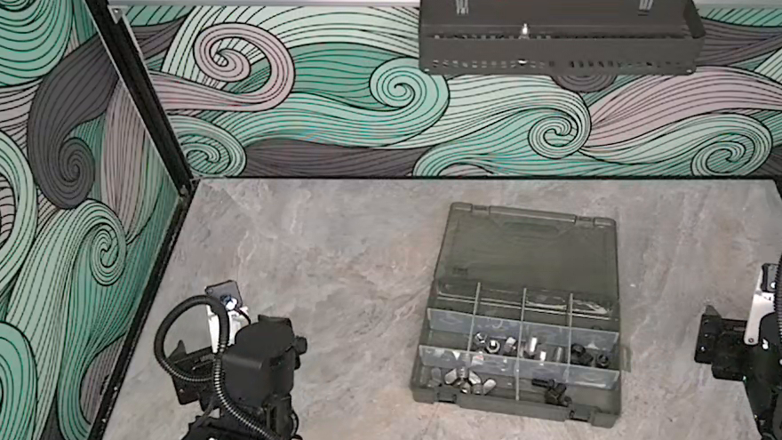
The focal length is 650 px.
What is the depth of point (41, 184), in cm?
86.7
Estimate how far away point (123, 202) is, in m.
1.07
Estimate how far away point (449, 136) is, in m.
1.20
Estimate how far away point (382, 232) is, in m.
1.16
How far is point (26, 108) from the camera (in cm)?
83.7
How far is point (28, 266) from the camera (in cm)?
84.6
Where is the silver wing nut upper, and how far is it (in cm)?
(468, 381), 95.5 cm
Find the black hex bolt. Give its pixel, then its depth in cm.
(554, 396), 93.4 cm
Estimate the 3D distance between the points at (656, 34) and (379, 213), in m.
0.56
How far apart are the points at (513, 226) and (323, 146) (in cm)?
39.8
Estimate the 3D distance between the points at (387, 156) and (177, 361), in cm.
62.4
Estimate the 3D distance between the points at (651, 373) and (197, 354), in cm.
64.2
